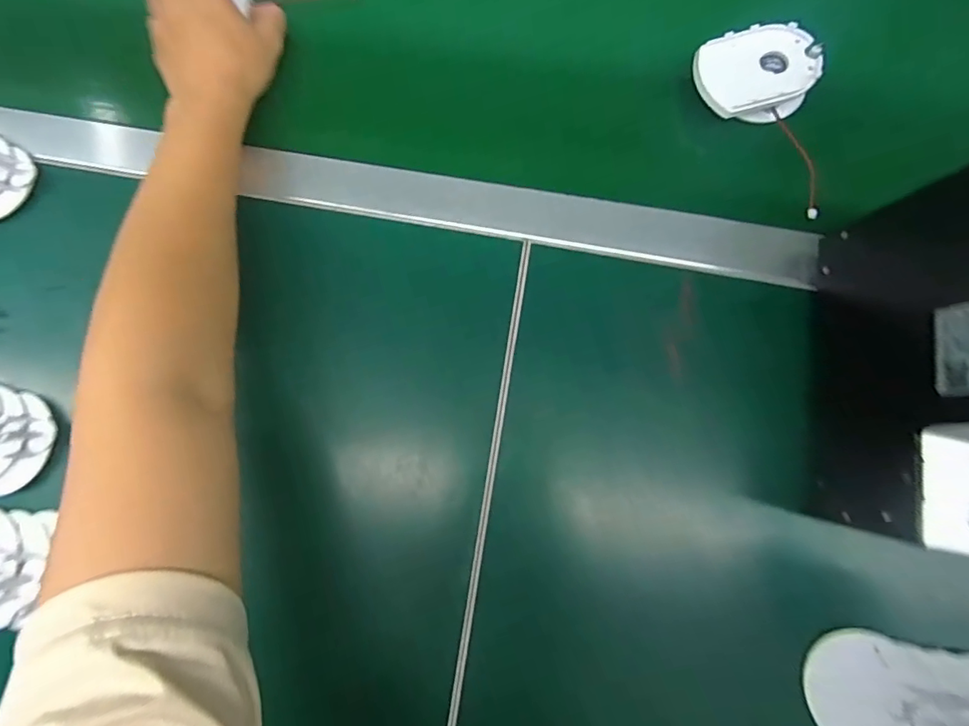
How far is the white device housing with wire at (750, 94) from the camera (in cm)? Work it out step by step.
Opposite edges: (691, 68), (819, 213)
Real size: about 13.4 cm
Size in the image = sqrt((819 - 691)^2 + (213 - 68)^2) = 193 px
Focal length: about 510 px
Depth = focal length * real size / size in the image = 510 * 13.4 / 193 = 35.4 cm
